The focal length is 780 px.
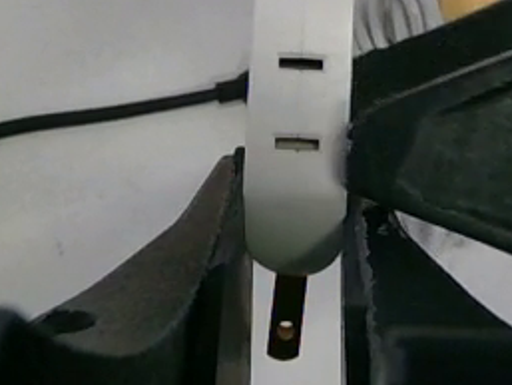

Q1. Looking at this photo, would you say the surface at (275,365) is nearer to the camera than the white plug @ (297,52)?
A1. no

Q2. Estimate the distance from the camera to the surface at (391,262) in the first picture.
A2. about 96 mm

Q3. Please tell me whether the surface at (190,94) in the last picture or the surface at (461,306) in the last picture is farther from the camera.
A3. the surface at (190,94) in the last picture

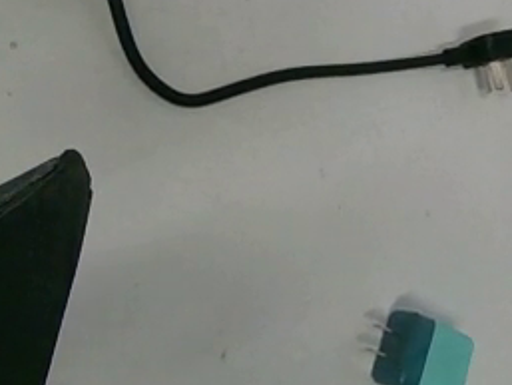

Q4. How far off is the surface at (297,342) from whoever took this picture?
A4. about 420 mm

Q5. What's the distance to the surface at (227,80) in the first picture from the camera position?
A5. about 406 mm

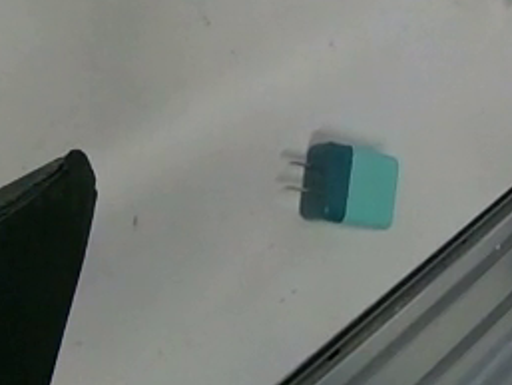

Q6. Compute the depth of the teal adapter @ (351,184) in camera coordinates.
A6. about 406 mm

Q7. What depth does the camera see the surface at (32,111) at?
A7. about 366 mm

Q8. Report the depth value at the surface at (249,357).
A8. about 410 mm

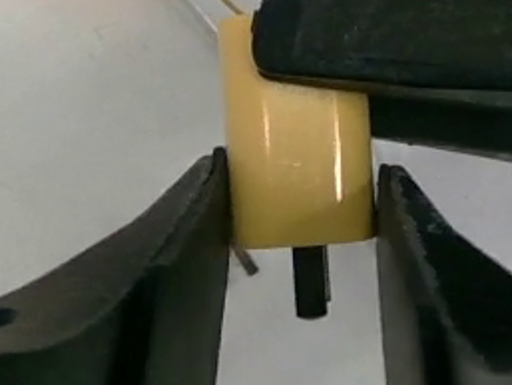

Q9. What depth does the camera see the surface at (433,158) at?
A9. about 454 mm

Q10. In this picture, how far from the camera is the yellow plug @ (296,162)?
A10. about 139 mm

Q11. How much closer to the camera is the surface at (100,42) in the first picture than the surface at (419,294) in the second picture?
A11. 80 mm

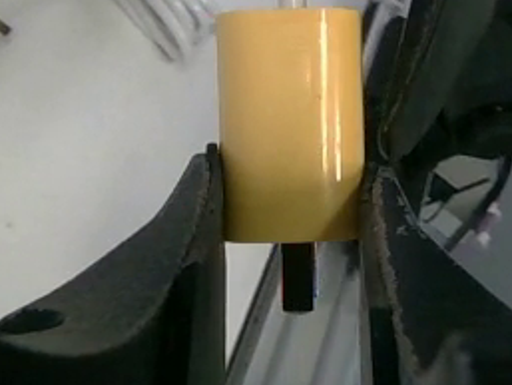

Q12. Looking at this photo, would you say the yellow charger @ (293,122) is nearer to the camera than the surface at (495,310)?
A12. no

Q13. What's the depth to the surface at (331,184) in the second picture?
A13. about 434 mm

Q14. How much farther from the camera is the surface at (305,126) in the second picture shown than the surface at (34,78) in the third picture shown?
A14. 63 mm

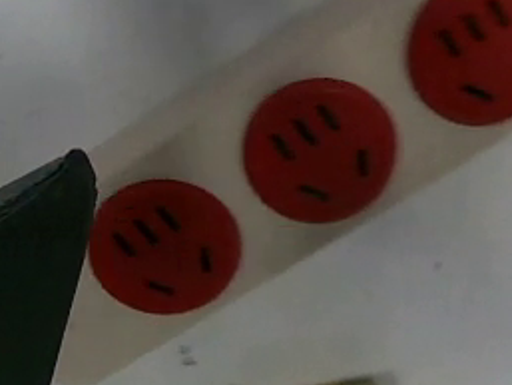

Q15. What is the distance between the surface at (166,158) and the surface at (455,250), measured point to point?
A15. about 105 mm

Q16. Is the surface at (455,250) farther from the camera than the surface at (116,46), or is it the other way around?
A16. the surface at (455,250)

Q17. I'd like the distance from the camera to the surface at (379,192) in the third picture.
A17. about 415 mm

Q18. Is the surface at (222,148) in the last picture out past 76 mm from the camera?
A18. yes

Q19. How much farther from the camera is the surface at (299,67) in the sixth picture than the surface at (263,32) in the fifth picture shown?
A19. 35 mm

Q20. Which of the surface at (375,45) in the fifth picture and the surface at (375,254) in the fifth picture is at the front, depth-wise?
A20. the surface at (375,254) in the fifth picture

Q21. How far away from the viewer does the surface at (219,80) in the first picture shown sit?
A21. about 414 mm

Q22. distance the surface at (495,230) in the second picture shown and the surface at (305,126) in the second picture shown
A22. about 146 mm

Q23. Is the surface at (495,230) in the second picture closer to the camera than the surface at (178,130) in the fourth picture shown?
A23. no

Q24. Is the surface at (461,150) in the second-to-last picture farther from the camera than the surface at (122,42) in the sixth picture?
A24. yes

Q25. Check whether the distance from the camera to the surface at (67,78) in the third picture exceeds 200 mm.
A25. yes

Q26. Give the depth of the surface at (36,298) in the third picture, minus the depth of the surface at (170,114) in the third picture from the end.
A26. -267 mm

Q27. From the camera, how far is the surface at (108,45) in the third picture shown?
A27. about 380 mm

